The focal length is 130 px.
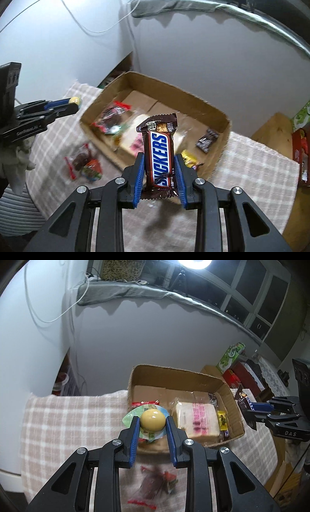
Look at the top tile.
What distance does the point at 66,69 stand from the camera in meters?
0.365

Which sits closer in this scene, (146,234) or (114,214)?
(114,214)

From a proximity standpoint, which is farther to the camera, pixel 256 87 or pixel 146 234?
pixel 256 87

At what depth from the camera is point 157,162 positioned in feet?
0.350

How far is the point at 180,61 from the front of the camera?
612 mm

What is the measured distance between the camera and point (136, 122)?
0.772 feet

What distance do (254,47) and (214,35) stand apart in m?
0.184

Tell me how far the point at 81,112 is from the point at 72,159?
0.140m

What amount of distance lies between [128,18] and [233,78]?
0.627 metres

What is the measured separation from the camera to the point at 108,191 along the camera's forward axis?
0.067 m

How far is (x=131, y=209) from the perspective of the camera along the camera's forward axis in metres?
0.201

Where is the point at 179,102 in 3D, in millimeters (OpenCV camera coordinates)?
(52, -48, 258)

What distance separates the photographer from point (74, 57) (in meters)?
0.376

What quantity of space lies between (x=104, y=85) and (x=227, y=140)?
0.713m

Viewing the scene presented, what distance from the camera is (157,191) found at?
4.02 inches

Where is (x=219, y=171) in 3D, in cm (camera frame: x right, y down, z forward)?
(12.5, 8.8, 21.4)

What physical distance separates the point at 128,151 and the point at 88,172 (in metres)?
0.103

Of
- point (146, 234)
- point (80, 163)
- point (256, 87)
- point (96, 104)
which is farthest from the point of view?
point (256, 87)

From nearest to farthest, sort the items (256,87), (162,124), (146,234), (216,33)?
(162,124), (146,234), (216,33), (256,87)

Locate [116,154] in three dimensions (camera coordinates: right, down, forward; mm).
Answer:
(-79, 57, 244)

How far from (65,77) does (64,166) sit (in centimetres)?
33.7

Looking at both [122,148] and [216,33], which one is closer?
[122,148]

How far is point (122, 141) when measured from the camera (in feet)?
0.741
